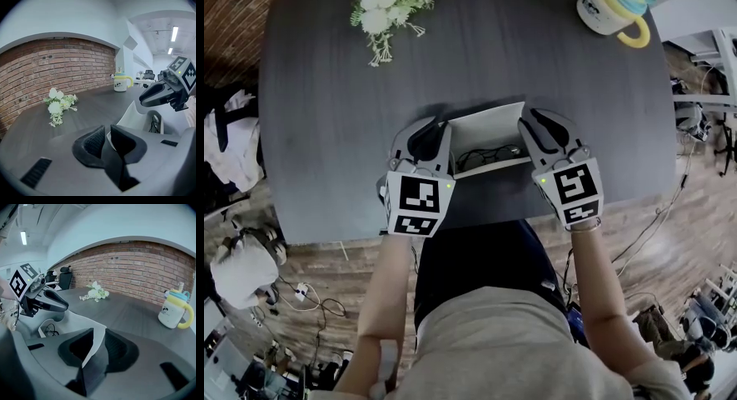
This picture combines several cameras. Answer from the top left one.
Prompt: Please tell me whether the spot at 148,100 or the spot at 114,134 is farther from the camera. Use a full sentence.
Response: Between the spot at 114,134 and the spot at 148,100, the one that lies farther from the camera is the spot at 148,100.

Prompt: What is the depth value of the spot at 124,66 in cm? Use a full sentence.
Response: Relative to the camera, the spot at 124,66 sits at a depth of 88.9 cm.

Prompt: How far away from the viewer does the spot at 158,72 sit in cm? Tell me briefly.
Response: The scene depth at the spot at 158,72 is 331.0 cm.

Prompt: Which is closer to the camera if you compare the spot at 55,116 and the spot at 69,69? Use a full sentence.
Response: In this photo, of the spot at 55,116 and the spot at 69,69, the one closer to the camera is the spot at 55,116.

